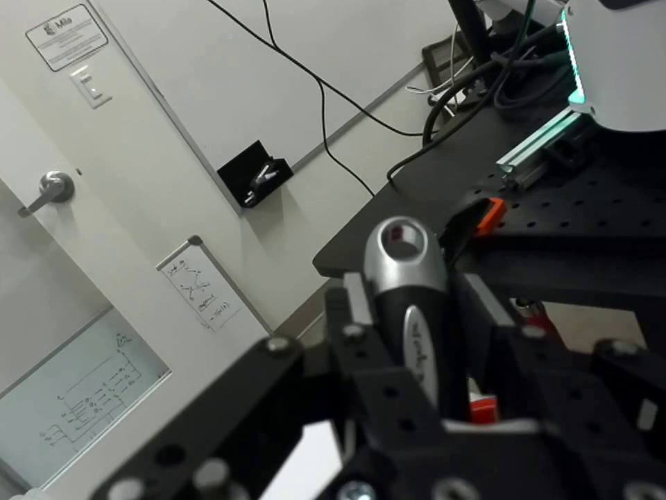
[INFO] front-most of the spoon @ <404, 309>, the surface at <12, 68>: The spoon @ <404, 309>.
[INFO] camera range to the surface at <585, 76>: 1.3ft.
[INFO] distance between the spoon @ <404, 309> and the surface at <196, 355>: 5.1ft.
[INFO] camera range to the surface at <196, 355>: 5.3ft.
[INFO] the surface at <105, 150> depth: 4.9ft.
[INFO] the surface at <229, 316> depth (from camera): 5.7ft.
